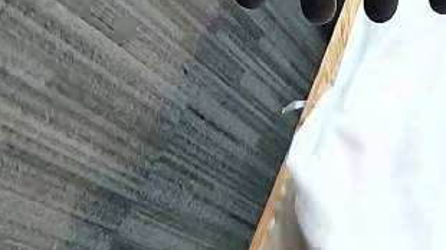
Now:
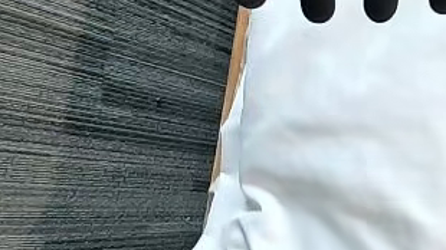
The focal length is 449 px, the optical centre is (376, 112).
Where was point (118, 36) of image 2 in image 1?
[142, 194]
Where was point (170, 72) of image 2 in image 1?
[179, 235]
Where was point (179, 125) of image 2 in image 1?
out of view
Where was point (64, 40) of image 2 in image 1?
[92, 194]
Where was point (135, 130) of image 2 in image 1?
out of view
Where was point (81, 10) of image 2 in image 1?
[118, 168]
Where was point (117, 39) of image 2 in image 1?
[140, 197]
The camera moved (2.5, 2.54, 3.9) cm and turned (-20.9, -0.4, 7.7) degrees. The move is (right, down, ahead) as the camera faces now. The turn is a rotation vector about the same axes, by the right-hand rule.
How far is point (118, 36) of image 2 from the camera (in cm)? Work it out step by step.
Match in image 1: (142, 194)
Lens distortion: small
Without the rotation = (142, 194) rotated by (20.9, 0.4, -7.7) degrees = (151, 59)
Shift in x = 151 − 118 = 33 px
Pixels from centre = 151 − 376 = -225 px
Depth = (focal length × move right − pixels from centre × move ahead) / shift = (449 × 2.5 − (-225) × 3.9) / 33 = (1122.5 − (-877.5)) / 33 = 2000 / 33 = 60.6 cm
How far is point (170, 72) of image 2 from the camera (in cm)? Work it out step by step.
Match in image 1: (179, 235)
Lens distortion: small
Without the rotation = (179, 235) rotated by (20.9, 0.4, -7.7) degrees = (197, 92)
Shift in x = 197 − 170 = 27 px
Pixels from centre = 197 − 376 = -179 px
Depth = (focal length × move right − pixels from centre × move ahead) / shift = (449 × 2.5 − (-179) × 3.9) / 27 = (1122.5 − (-698.1)) / 27 = 1820.6 / 27 = 67.4 cm
